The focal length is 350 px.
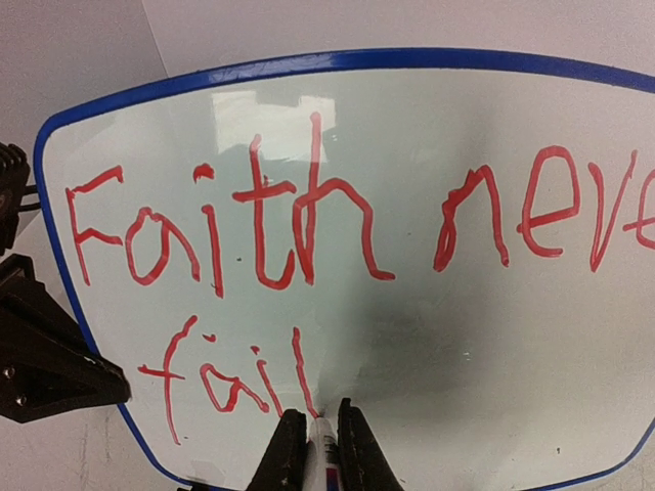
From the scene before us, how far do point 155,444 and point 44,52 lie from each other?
566 millimetres

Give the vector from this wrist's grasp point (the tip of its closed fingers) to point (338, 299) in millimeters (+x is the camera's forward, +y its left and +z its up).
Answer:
(18, -4, 35)

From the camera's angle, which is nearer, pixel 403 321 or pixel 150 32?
pixel 403 321

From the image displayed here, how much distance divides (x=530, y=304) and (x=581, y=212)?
3.5cm

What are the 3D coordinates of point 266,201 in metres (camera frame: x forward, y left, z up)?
(0.104, 0.016, 0.014)

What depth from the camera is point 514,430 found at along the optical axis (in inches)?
4.86

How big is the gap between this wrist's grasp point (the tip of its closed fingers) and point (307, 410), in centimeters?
4.1

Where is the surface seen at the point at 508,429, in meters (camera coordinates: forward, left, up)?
(0.123, -0.081, -0.078)

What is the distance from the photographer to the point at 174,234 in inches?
4.39

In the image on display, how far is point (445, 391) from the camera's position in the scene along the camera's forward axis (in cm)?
12.0

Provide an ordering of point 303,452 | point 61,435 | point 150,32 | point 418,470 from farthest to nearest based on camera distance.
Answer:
point 150,32, point 61,435, point 418,470, point 303,452

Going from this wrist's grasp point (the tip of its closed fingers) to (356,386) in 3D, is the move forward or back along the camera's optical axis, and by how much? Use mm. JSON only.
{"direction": "forward", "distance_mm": 30}

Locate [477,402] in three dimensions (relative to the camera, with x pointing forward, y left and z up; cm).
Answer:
(12.0, -6.2, -6.1)

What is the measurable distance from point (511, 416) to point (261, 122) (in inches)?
5.76

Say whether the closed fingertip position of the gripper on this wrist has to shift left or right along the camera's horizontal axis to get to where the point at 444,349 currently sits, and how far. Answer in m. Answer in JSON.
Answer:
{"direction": "right", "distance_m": 0.041}

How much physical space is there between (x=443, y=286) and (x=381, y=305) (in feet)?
0.068

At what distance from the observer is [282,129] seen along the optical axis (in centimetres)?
9.5

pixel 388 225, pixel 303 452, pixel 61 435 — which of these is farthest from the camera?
pixel 61 435

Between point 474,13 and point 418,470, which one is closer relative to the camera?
point 418,470

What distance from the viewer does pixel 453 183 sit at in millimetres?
95

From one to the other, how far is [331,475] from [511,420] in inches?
3.85

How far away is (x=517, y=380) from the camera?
0.378 feet

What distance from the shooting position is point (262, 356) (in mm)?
125

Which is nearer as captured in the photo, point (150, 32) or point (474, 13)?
point (474, 13)

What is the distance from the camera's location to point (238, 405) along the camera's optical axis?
0.446ft

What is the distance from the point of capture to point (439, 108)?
0.088 meters

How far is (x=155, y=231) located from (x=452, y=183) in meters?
0.097
